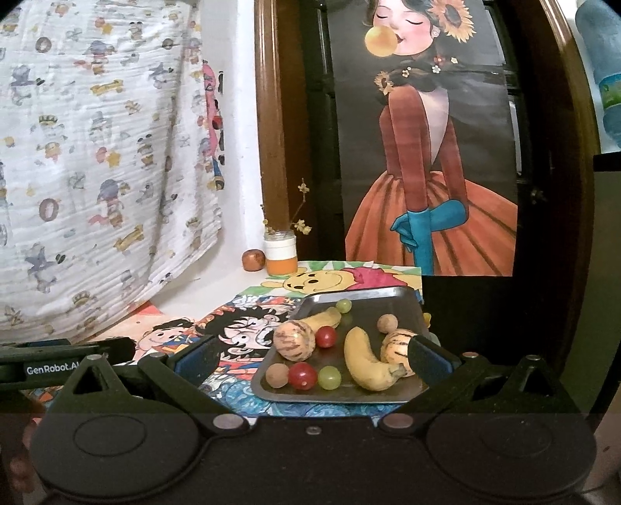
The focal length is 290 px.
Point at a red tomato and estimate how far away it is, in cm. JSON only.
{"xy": [302, 376], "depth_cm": 29.1}
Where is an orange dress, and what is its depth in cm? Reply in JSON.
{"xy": [479, 246], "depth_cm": 84.3}
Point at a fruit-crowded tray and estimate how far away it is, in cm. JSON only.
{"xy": [369, 304], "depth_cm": 49.3}
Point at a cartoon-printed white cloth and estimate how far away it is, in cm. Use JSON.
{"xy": [108, 202], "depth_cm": 39.5}
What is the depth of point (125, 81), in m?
0.38
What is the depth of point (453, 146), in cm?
78.8
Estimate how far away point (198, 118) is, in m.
0.59
